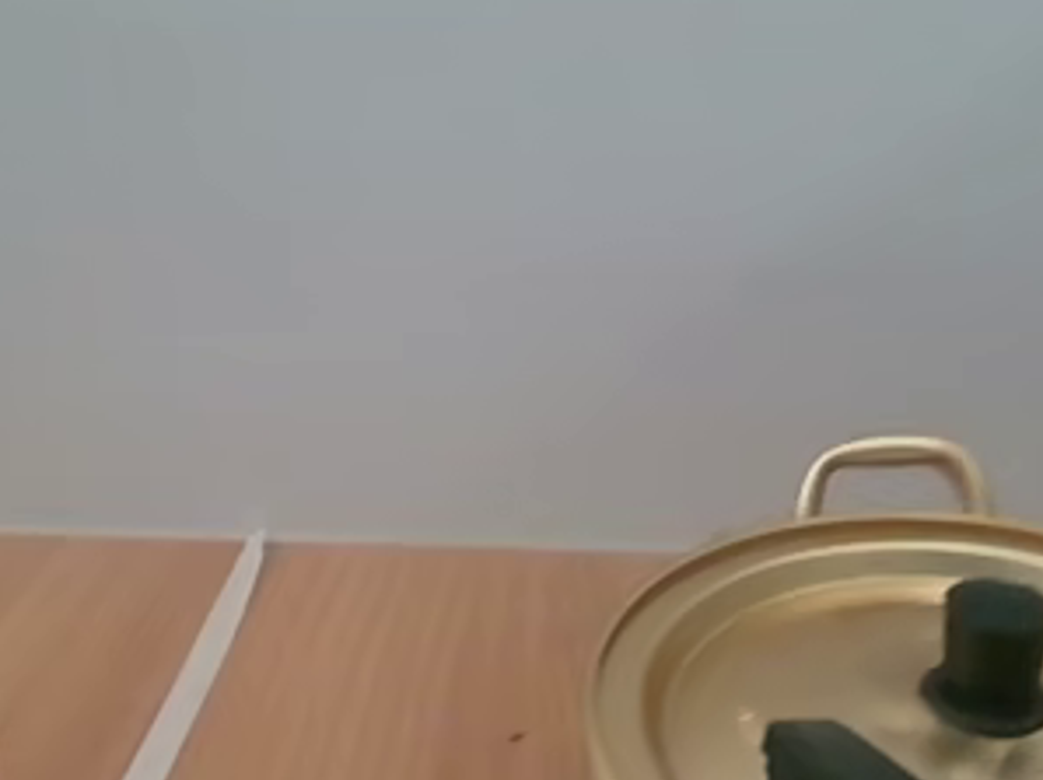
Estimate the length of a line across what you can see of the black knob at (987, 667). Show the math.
Real size: about 3.2 cm
Edge pixels: (985, 736), (991, 578)
Size in pixels = sqrt((991 - 985)^2 + (736 - 578)^2) = 158 px
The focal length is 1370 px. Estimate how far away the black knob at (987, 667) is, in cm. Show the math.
Depth = focal length * real size / size in pixels = 1370 * 3.2 / 158 = 27.7 cm
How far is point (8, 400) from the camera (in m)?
0.501
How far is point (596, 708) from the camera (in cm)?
29.5
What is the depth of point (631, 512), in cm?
50.3
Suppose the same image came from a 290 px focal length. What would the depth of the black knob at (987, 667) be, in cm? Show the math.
Depth = focal length * real size / size in pixels = 290 * 3.2 / 158 = 5.9 cm
